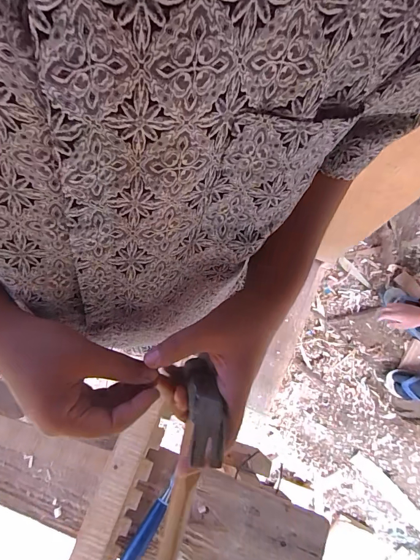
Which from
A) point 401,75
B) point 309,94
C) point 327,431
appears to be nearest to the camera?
point 309,94

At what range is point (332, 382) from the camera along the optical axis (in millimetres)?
1269

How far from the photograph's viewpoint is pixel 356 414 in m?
1.264

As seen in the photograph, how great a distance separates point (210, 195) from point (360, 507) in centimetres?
148.6

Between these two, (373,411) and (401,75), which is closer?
(401,75)

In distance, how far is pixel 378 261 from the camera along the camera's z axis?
54.28 inches

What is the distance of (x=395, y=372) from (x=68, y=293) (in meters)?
1.321

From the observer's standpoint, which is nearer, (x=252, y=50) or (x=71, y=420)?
(x=252, y=50)

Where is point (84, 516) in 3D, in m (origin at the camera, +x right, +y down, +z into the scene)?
(-0.187, 0.349, 0.497)

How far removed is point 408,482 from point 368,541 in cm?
27.3

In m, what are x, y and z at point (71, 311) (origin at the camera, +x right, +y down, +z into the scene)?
(-0.119, 0.027, 0.289)

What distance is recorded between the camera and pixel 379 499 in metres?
1.281

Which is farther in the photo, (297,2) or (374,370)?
(374,370)

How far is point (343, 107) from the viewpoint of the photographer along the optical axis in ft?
0.727

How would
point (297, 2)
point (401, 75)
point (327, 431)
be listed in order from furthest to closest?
1. point (327, 431)
2. point (401, 75)
3. point (297, 2)

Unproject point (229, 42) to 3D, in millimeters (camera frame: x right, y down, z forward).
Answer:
(8, -104, 154)

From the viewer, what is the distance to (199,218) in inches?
9.65

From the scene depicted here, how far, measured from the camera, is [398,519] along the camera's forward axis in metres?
1.283

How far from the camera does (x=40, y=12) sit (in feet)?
0.417

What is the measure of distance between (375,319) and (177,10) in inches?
53.31

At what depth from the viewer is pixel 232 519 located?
0.505 meters

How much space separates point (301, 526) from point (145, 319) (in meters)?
0.414

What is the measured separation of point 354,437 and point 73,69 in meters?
1.424
